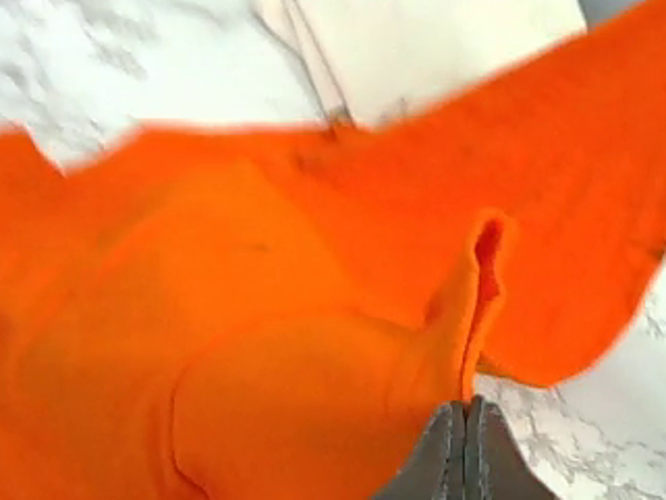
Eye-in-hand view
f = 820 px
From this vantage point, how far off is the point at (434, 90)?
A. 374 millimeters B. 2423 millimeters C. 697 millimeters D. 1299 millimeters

C

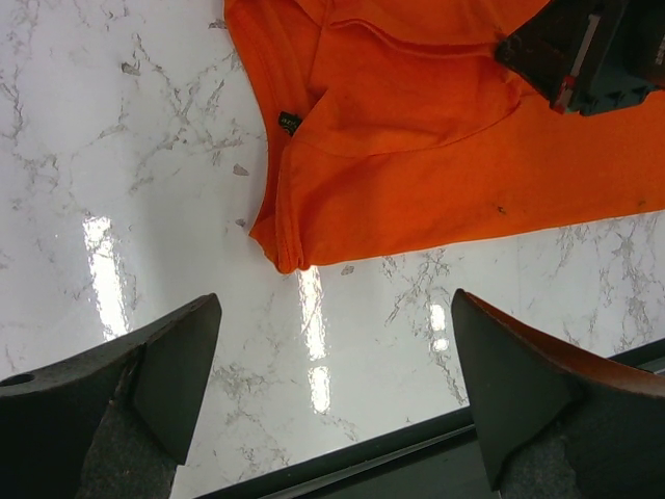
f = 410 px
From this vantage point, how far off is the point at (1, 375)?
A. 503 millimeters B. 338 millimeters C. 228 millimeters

C

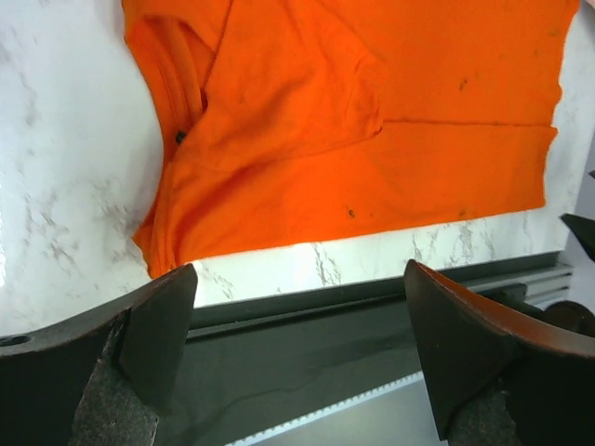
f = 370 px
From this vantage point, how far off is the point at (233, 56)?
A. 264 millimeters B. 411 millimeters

A

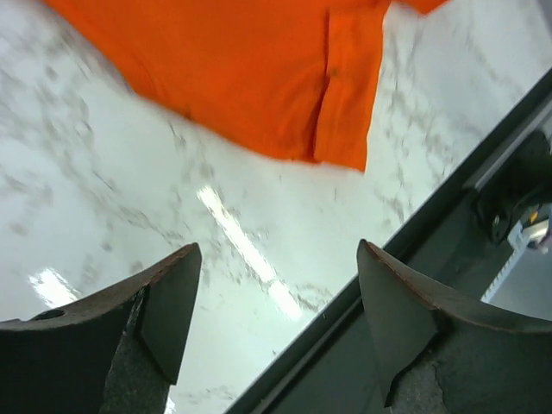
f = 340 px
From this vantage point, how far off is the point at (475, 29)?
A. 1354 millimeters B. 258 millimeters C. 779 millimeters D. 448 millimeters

D

